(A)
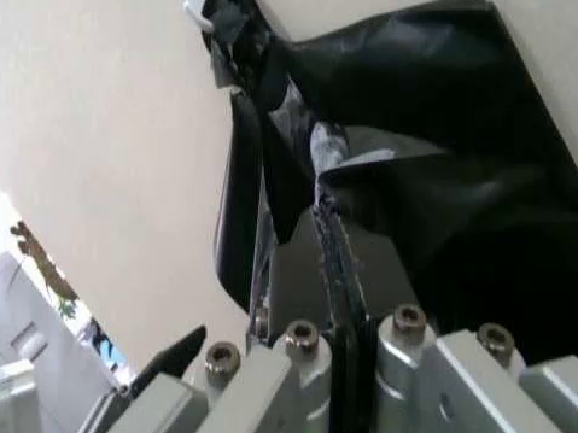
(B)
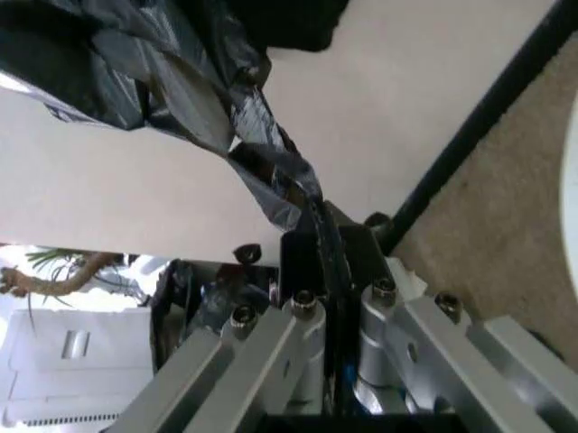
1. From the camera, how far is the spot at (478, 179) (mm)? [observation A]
244
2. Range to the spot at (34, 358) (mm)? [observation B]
1000
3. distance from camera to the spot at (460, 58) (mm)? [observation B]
419
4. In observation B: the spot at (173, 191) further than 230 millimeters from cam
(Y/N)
Y
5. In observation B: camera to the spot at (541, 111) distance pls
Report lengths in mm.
432
